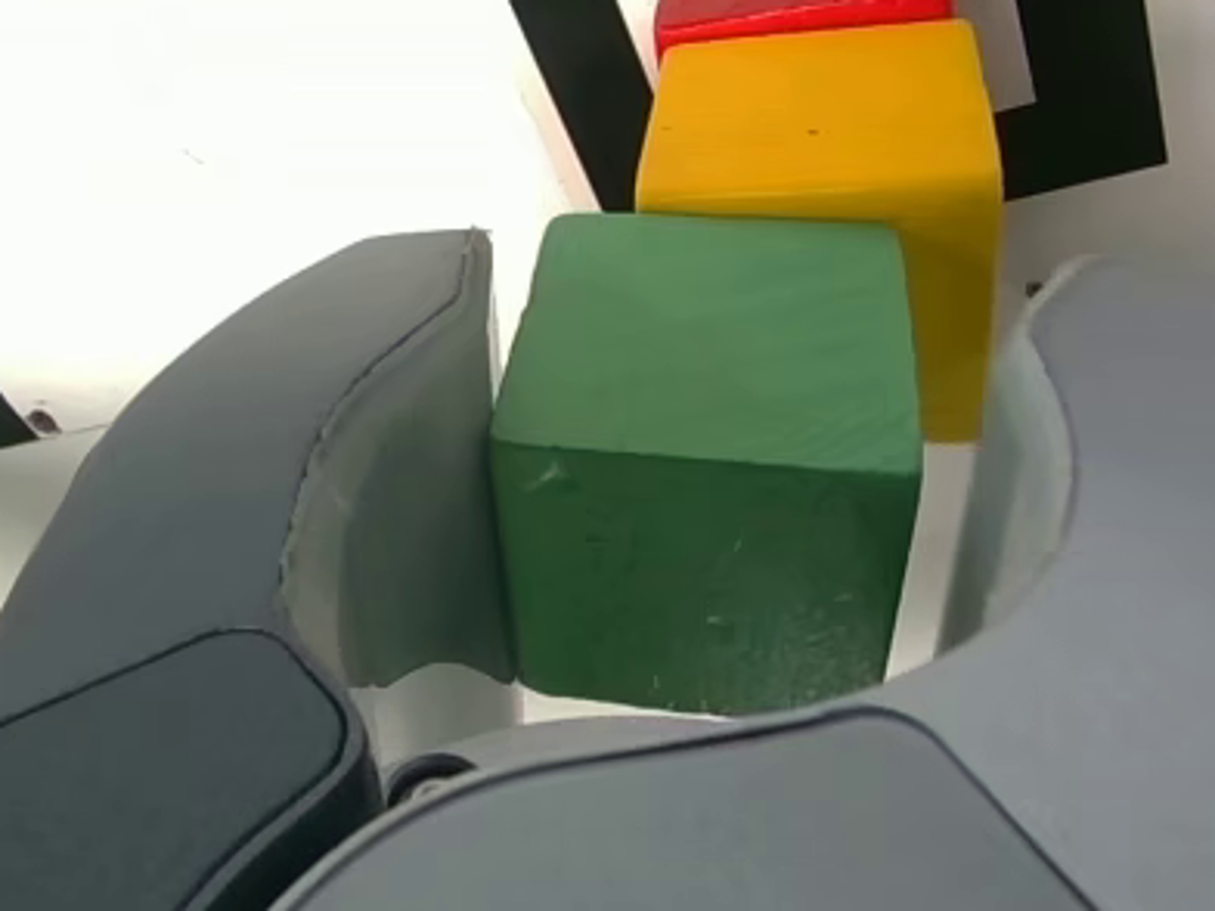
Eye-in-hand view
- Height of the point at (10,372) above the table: 0 mm
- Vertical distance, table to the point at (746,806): 169 mm
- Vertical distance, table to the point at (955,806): 167 mm
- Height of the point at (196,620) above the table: 159 mm
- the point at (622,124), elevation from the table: 0 mm
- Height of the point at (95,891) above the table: 177 mm
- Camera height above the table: 202 mm
